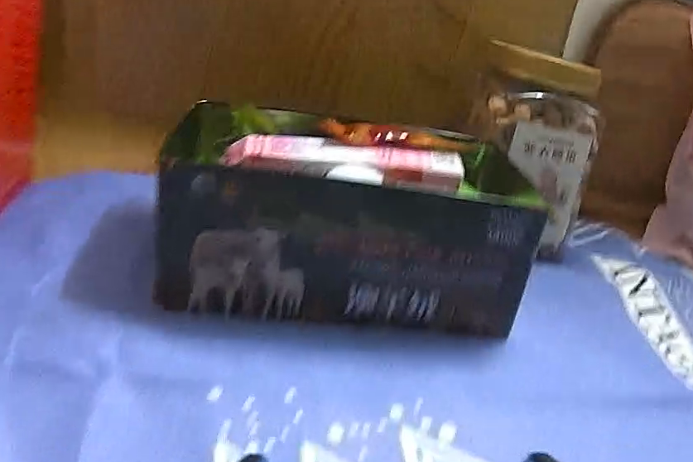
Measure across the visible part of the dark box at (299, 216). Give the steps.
Physical size ≈ 19.6 cm
Endpoints: (158, 202), (538, 240)
Size in the image = √((538 − 158)² + (240 − 202)²) = 382 px
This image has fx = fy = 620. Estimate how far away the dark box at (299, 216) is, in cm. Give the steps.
Depth = focal length × physical size ÷ size in the image = 620 × 19.6 ÷ 382 = 31.8 cm
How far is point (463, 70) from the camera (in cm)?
47.1
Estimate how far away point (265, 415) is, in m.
0.262
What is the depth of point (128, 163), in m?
0.447
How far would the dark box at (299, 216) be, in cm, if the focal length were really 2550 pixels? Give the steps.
Depth = focal length × physical size ÷ size in the image = 2550 × 19.6 ÷ 382 = 130.8 cm
